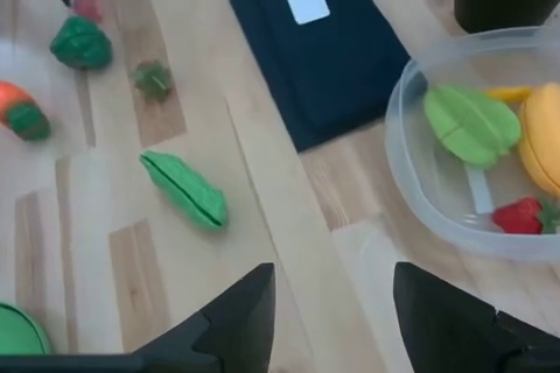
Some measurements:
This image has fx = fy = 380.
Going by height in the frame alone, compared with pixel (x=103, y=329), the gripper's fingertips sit higher.
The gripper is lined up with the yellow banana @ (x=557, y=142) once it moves 17 cm to the right and 1 cm up.
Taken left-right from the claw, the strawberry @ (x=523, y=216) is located 14 cm to the right.
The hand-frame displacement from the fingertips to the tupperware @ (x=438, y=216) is 8 cm to the right, 3 cm down and 13 cm forward.
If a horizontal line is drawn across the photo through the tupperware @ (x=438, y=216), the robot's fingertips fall below it.
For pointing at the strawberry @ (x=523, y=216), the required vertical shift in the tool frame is down.
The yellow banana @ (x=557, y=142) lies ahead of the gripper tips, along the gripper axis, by 17 cm.
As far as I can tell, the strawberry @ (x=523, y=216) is 25 cm from the camera.
